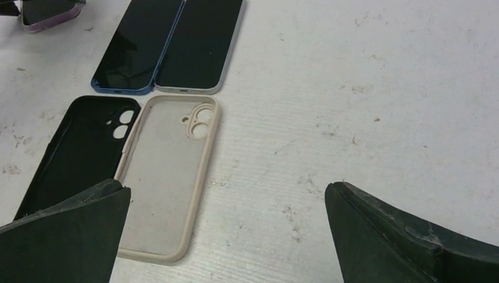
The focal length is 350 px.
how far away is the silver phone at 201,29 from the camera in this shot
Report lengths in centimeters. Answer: 38cm
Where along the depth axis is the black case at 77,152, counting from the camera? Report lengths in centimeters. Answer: 31cm
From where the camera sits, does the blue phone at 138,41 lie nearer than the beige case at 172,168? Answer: no
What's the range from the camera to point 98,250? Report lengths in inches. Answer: 5in
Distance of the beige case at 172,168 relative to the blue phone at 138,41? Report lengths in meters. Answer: 0.17m
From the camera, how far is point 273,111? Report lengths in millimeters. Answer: 317mm
